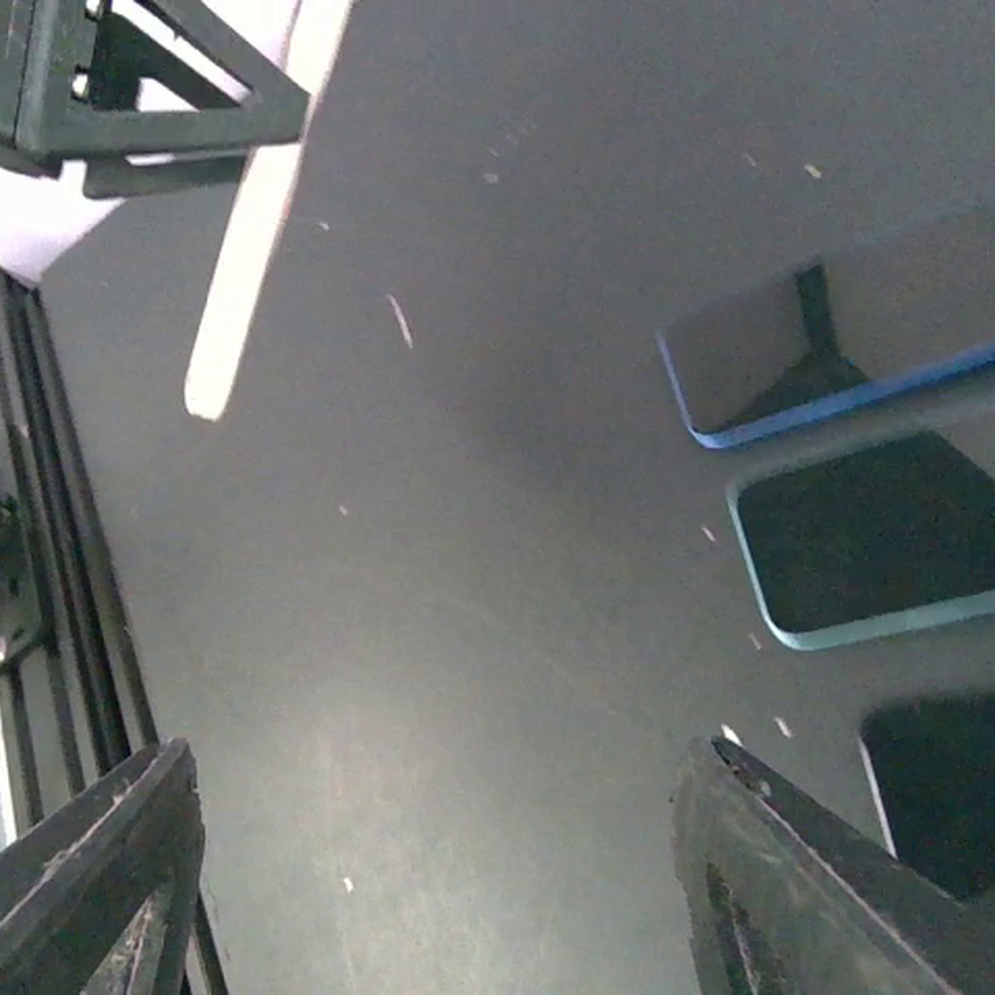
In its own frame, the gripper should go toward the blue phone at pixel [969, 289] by 0.205 metres right and 0.010 metres up.
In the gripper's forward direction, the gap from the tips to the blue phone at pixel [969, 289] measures 0.244 metres.
